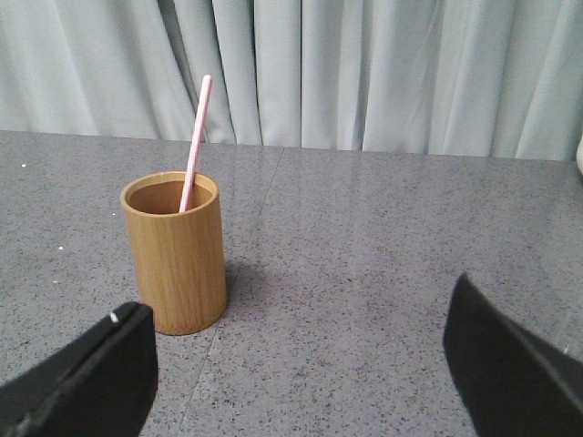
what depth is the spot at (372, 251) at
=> 53.1cm
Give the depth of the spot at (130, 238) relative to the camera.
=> 38.4cm
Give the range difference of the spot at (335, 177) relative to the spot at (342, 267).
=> 19.6cm
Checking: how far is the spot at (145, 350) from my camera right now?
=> 11.0cm
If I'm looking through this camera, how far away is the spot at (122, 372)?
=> 9.7cm
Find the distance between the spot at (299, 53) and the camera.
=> 72.6cm
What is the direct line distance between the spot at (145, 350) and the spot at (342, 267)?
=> 40.9cm
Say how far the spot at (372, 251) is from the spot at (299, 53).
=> 36.9cm
